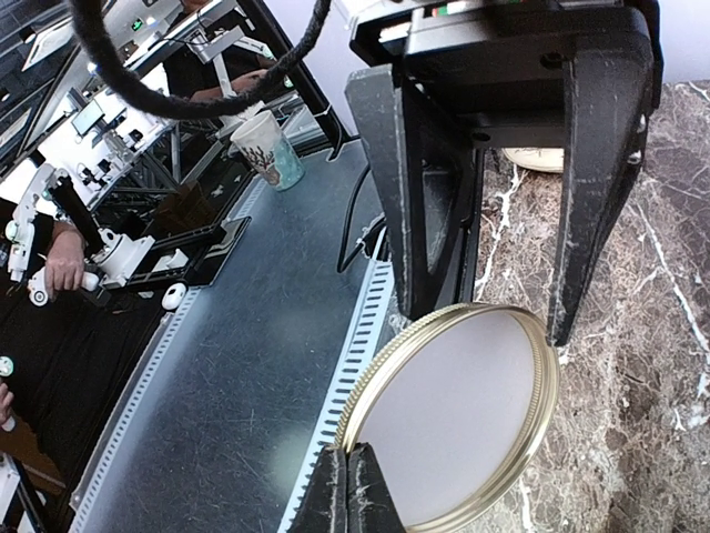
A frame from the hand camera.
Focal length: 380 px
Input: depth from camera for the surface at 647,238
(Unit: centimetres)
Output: around 28.0 cm
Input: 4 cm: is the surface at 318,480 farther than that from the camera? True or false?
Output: true
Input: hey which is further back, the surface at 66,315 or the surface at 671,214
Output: the surface at 66,315
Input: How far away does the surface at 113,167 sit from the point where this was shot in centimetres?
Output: around 283.1 cm
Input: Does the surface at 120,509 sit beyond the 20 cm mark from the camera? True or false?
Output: true
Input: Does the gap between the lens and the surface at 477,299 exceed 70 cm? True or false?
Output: false
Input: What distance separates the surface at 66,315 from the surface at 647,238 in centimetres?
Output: around 108.2 cm
